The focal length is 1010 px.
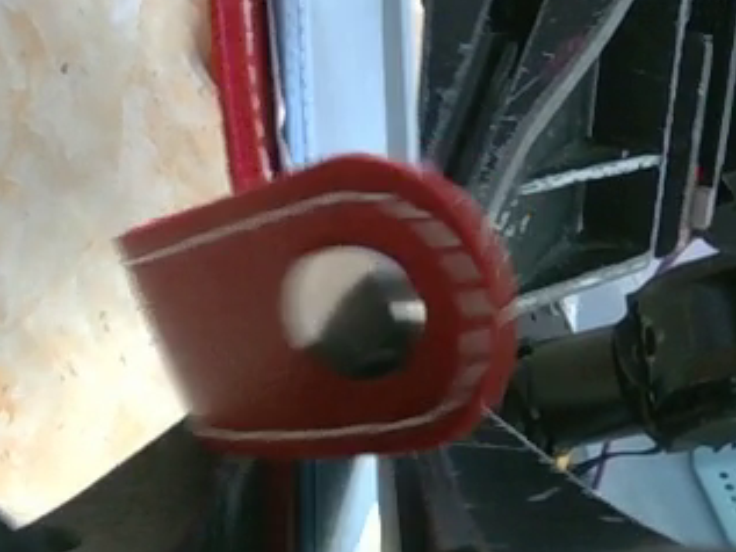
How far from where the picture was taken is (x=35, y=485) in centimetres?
27.1

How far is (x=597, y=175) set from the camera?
20.9cm

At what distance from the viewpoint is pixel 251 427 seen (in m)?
0.086

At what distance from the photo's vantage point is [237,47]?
101 millimetres

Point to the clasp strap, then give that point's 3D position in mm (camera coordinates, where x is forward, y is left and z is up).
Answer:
(323, 314), at (80, 4, -3)

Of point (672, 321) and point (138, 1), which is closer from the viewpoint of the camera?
point (138, 1)

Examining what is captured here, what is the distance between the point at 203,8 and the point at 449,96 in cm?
24.0

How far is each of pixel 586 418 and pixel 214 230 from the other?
0.492m

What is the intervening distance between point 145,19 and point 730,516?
73.3 cm

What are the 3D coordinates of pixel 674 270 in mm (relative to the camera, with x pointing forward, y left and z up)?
(531, -160, 4)

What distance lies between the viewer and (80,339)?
0.980 feet

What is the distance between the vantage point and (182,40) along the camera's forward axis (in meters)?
0.382

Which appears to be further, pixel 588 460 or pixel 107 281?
pixel 588 460

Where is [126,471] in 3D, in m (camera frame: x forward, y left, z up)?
(0.094, 0.023, -0.018)

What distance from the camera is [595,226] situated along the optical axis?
0.220m

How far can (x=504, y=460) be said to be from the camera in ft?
0.332

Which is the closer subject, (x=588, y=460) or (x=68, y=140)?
(x=68, y=140)
